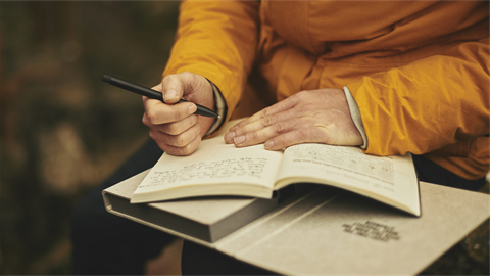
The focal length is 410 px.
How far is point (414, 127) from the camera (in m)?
0.44
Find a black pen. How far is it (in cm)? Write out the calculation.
Location: (153, 94)
Edge pixels: (102, 78), (218, 116)
Size in the image = sqrt((218 - 102)**2 + (116 - 78)**2) = 122 px
Actual size ~ 13.5 cm
Distance = focal length * actual size / size in the image = 410 * 13.5 / 122 = 45.4 cm
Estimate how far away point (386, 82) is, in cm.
44.7
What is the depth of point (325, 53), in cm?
55.2
